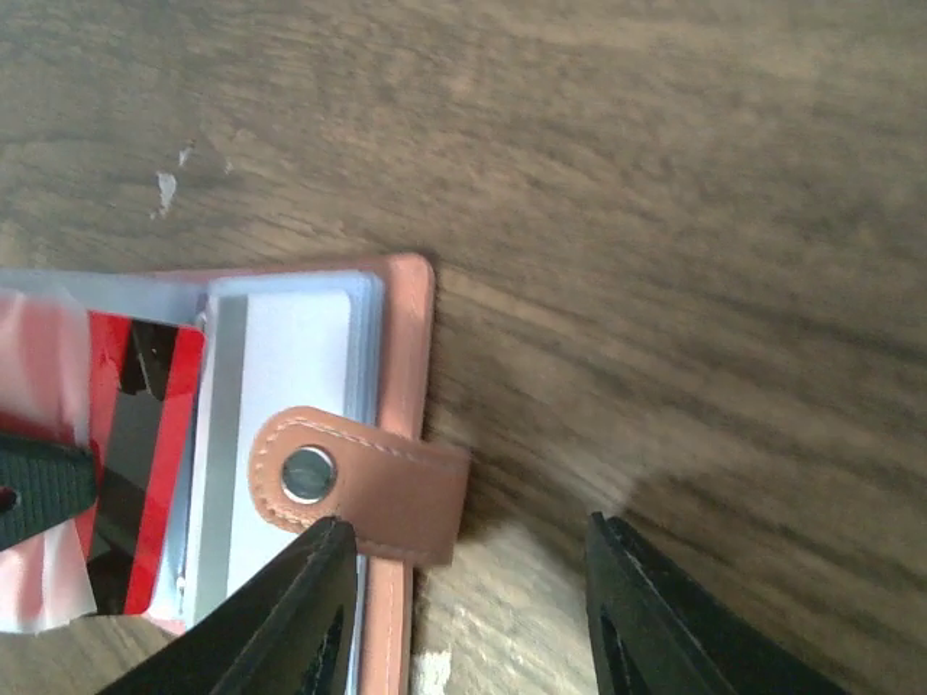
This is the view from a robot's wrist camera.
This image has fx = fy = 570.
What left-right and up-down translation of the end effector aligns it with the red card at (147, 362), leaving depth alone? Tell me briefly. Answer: You'd go 8.0 cm to the left and 0.9 cm up.
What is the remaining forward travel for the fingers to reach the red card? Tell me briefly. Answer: 5.2 cm forward.
